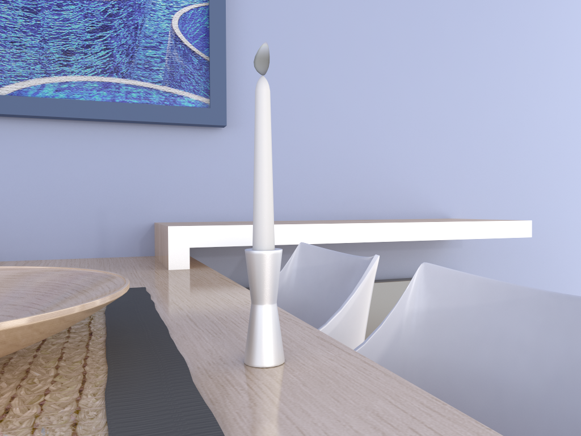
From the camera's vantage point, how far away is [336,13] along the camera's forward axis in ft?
6.77

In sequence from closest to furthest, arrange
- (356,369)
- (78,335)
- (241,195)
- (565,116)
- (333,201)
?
1. (356,369)
2. (78,335)
3. (241,195)
4. (333,201)
5. (565,116)

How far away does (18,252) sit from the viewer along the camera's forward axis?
66.3 inches

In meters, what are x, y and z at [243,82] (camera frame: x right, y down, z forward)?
(-0.18, -0.52, 1.94)

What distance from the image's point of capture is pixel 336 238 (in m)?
1.57

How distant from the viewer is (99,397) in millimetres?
442

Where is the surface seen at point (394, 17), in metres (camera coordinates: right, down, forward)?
(0.44, -0.86, 2.15)

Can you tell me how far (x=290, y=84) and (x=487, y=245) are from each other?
46.4 inches

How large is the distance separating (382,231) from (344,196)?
0.49 metres

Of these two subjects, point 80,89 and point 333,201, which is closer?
point 80,89

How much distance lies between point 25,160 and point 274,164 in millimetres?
877

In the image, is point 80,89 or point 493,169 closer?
point 80,89

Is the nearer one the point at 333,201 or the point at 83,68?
the point at 83,68

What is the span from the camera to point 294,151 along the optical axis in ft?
6.59

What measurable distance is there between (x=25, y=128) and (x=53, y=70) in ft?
0.71

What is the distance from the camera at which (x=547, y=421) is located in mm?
646

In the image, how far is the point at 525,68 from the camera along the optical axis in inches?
94.5

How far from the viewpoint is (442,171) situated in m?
2.25

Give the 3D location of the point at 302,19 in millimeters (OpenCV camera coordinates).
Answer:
(47, -794, 2015)

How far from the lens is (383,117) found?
2.15 m

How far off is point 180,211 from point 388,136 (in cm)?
93

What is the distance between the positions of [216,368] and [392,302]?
5.39 ft

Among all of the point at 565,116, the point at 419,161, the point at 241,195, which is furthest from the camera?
the point at 565,116
